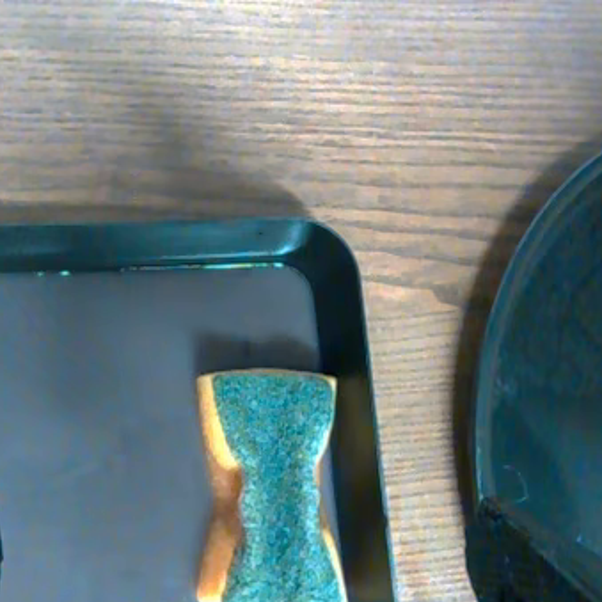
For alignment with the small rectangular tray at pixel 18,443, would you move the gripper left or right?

Left

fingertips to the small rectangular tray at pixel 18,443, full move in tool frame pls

Left by 8.7 cm / down by 7.5 cm / forward by 11.7 cm

